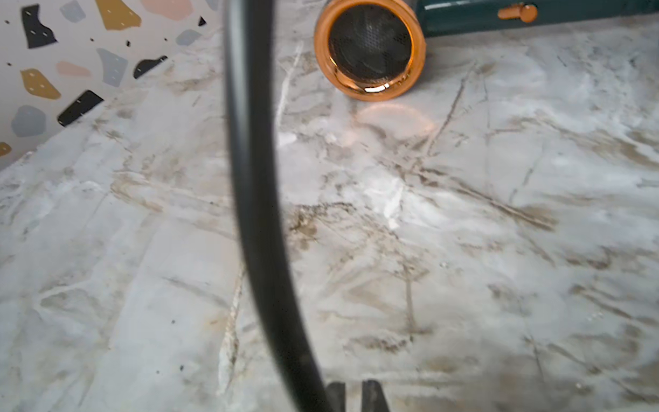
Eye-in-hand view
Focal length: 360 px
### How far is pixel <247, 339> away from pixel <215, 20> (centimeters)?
47.5 centimeters

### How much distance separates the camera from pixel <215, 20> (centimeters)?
52.7 centimeters

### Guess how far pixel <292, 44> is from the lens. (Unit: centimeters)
35.8 centimeters

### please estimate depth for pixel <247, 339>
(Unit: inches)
7.6 inches

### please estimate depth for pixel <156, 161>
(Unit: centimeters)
31.7 centimeters

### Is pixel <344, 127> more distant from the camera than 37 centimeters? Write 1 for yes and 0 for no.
0

